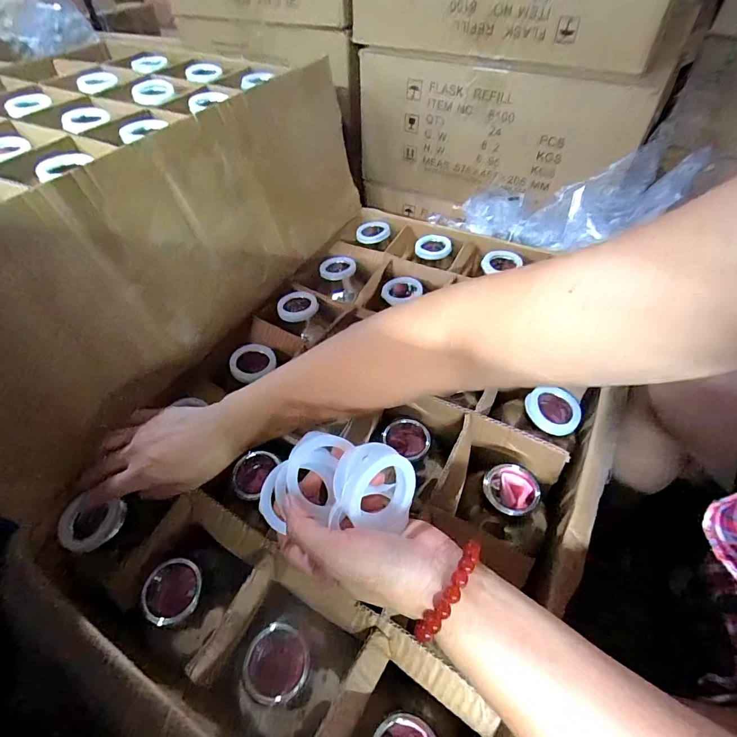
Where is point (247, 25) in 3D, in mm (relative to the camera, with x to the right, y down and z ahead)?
(-236, -671, 825)

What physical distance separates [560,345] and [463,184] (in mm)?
573

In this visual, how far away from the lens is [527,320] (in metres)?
0.272

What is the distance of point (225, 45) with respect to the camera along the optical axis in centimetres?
90.3

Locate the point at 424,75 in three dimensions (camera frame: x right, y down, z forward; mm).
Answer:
(88, -459, 661)

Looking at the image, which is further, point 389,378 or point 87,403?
point 87,403

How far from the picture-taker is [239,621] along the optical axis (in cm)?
34.8

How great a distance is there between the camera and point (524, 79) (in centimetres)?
59.5

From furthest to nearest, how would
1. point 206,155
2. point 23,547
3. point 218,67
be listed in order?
point 218,67, point 206,155, point 23,547

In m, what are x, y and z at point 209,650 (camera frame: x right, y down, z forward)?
(-0.127, 0.224, 0.335)

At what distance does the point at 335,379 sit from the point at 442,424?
7.69 inches

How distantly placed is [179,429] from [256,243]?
1.024 feet

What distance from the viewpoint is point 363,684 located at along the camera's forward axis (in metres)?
0.316

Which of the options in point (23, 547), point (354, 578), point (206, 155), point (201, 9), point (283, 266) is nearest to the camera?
point (354, 578)

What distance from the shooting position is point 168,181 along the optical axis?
474mm

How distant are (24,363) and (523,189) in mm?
709

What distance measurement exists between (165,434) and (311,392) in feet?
0.442

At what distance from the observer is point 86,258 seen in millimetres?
416

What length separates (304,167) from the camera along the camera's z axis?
0.627m

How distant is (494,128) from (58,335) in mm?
649

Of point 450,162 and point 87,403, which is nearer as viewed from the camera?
point 87,403

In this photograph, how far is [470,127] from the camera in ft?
2.209

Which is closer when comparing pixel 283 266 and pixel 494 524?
pixel 494 524
